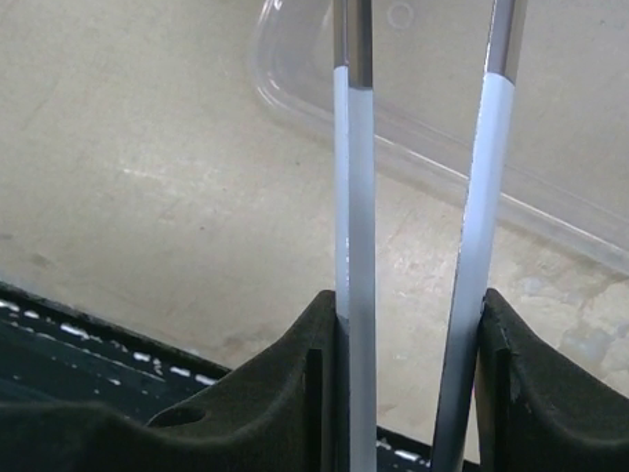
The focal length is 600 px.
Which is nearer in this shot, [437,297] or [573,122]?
[573,122]

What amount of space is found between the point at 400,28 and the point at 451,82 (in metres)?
0.03

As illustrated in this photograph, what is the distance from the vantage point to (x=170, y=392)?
0.32m

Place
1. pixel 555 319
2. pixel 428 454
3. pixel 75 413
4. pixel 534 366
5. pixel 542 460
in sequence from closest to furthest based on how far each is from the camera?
pixel 75 413, pixel 542 460, pixel 534 366, pixel 555 319, pixel 428 454

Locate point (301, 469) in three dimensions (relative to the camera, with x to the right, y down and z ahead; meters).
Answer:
(-0.002, 0.034, 0.089)

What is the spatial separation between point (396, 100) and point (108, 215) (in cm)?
14.9

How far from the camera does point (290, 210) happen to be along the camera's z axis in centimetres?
28.8

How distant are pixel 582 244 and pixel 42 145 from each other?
10.14 inches

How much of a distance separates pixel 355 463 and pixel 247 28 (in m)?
0.20

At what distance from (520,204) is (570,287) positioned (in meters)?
0.05

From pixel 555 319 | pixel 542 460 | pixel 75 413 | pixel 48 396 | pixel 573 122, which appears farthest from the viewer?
pixel 48 396

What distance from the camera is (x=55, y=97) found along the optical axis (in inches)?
11.46

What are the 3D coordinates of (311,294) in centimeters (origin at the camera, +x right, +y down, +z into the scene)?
(-0.1, 2.9, 29.9)

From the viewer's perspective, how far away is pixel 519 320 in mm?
114

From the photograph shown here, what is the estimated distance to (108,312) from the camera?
0.32 meters

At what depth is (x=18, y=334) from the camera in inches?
12.93

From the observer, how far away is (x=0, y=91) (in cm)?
29.5

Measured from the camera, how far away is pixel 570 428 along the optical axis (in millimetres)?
60

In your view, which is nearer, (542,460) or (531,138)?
(542,460)

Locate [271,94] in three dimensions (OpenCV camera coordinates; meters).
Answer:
(-0.018, -0.063, 0.273)

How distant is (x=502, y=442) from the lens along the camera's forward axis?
0.10 meters

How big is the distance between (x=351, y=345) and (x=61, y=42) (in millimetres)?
225
